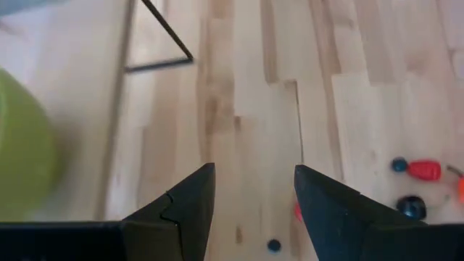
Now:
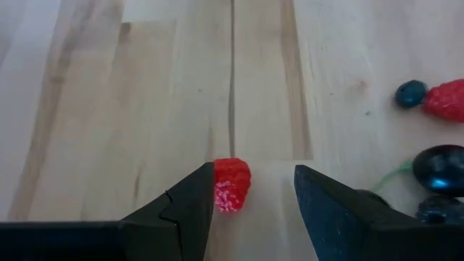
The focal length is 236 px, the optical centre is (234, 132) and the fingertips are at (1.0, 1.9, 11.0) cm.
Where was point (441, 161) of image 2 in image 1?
[409, 204]
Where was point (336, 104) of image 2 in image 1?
[359, 166]
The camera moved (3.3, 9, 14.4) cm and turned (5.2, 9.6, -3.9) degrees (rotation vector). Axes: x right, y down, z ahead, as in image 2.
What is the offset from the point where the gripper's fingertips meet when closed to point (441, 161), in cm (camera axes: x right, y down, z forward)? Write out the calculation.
Same point in image 1: (409, 204)
Lens distortion: small
Corrected for the turn = (409, 204) rotated by (-5.2, -9.6, 3.9) degrees = (353, 229)
Parallax in x = 353 - 441 = -88 px
Pixels from centre = 353 - 234 = 119 px
Depth = (focal length · move right - pixels from centre · move ahead) / parallax = (236 · 3.3 - 119 · 14.4) / (-88) = (778.8 - 1713.6) / (-88) = -934.8 / (-88) = 10.6 cm
Right of the camera ≈ 9.5 cm
Down from the camera ≈ 1.3 cm
Offset = (right, down, depth) - fingertips = (9.5, 1.3, 10.6) - (1.0, 1.9, 11.0) = (8.5, -0.6, -0.4) cm
Between the fingers? no
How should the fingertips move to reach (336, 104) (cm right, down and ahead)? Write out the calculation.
Same point in image 1: (359, 166)
Lens distortion: small
Corrected for the turn = (359, 166) rotated by (-5.2, -9.6, 3.9) degrees = (311, 192)
Parallax in y = 192 - 104 = 88 px
Pixels from centre = 192 - 132 = 60 px
Depth = (focal length · move down - pixels from centre · move ahead) / parallax = (236 · 9 - 60 · 14.4) / 88 = (2124 - 864) / 88 = 1260 / 88 = 14.3 cm
Right of the camera = (x - centre x) · depth / focal length = (336 - 234) · 14.3 / 236 = 6.2 cm
Down from the camera = (y - centre y) · depth / focal length = (104 - 132) · 14.3 / 236 = -1.7 cm
Offset = (right, down, depth) - fingertips = (6.2, -1.7, 14.3) - (1.0, 1.9, 11.0) = (5.2, -3.6, 3.3) cm
Between the fingers? no
